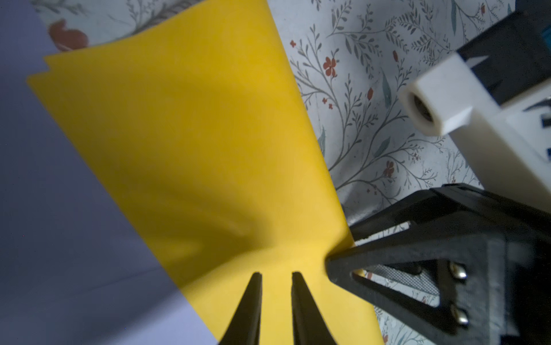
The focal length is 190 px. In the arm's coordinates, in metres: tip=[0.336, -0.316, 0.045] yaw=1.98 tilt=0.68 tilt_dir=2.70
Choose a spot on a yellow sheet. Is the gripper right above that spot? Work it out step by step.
Yellow sheet: at (176, 107)
Going straight down, the gripper lands at: (258, 264)
Gap right in the picture ≈ -0.039 m
Gap up in the picture ≈ 0.078 m
Picture right, in the arm's axes = (cos(yaw), sin(yaw)) = (cos(1.98), sin(1.98)) = (-0.398, 0.917)
Picture up, in the arm's axes = (-sin(yaw), cos(yaw)) = (-0.917, -0.398)
Move = gap right × picture right + gap up × picture up = -0.039 × (-0.398, 0.917) + 0.078 × (-0.917, -0.398) = (-0.056, -0.067) m
Target = tip + move = (0.336, -0.316) + (-0.056, -0.067) = (0.280, -0.383) m
Distance to move = √((-0.056)² + (-0.067)²) = 0.087 m
Lined up (within 0.02 m)? 0.087 ≥ 0.02, so no
